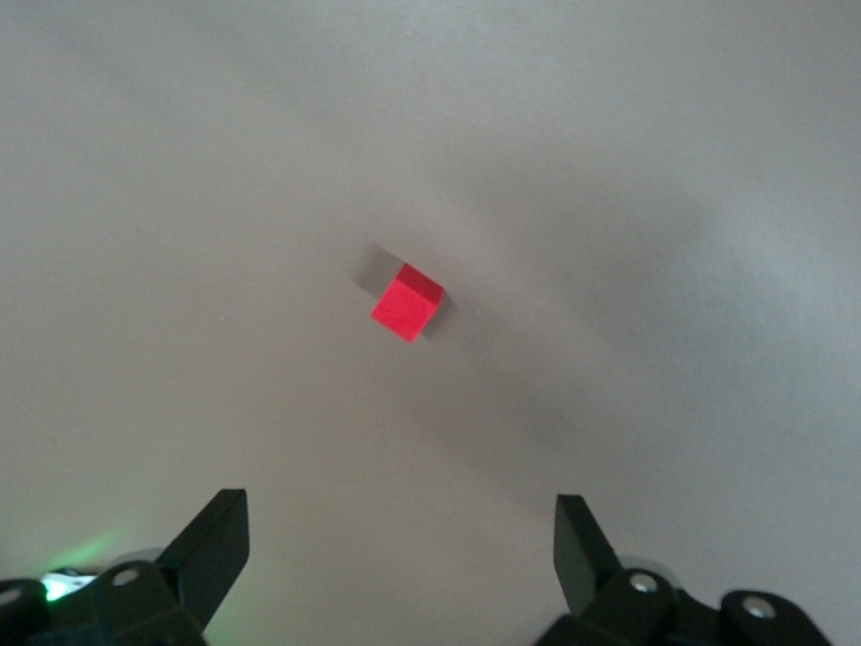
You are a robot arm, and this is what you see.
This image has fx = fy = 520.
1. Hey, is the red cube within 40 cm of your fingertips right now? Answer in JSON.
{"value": true}
